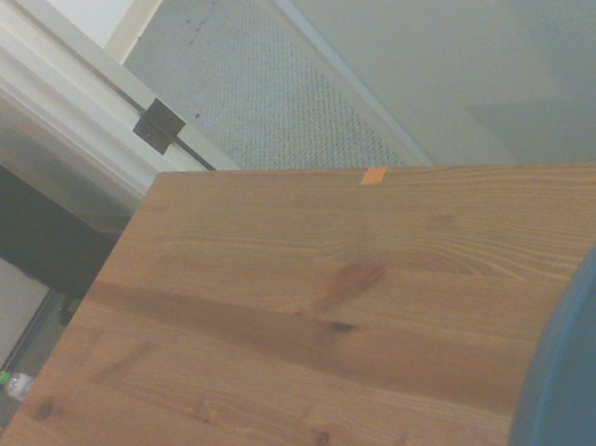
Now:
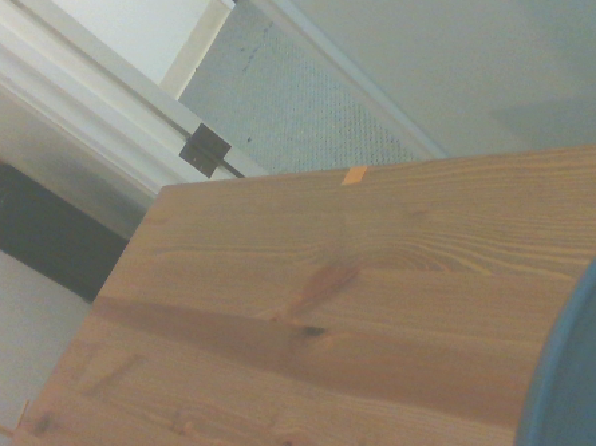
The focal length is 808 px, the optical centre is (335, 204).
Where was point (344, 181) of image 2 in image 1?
[363, 181]
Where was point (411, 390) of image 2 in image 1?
[451, 387]
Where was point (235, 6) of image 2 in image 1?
out of view
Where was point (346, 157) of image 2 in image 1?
[300, 137]
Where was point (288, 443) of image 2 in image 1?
[324, 434]
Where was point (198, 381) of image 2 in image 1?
[220, 371]
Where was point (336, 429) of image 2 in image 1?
[375, 422]
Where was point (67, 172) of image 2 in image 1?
[13, 143]
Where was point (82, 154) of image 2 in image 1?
[32, 126]
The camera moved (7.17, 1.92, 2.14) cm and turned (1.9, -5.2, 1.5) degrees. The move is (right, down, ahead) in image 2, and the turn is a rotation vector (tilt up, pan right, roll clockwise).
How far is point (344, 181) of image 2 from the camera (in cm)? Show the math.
Same point in image 1: (363, 181)
Lens distortion: small
With the camera's turn undone = (363, 181) rotated by (-1.9, 5.2, -1.5) degrees = (437, 206)
Shift in x = 437 - 344 = 93 px
Pixels from centre = 437 - 335 = 102 px
Depth = (focal length * move right - pixels from centre * move ahead) / shift = (808 * 7.17 - 102 * 2.14) / 93 = (5793.36 - 218.28) / 93 = 5575.08 / 93 = 59.9 cm
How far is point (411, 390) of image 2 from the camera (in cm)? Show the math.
Same point in image 1: (451, 387)
Lens distortion: small
With the camera's turn undone = (451, 387) rotated by (-1.9, 5.2, -1.5) degrees = (534, 415)
Shift in x = 534 - 411 = 123 px
Pixels from centre = 534 - 335 = 199 px
Depth = (focal length * move right - pixels from centre * move ahead) / shift = (808 * 7.17 - 199 * 2.14) / 123 = (5793.36 - 425.86) / 123 = 5367.5 / 123 = 43.6 cm
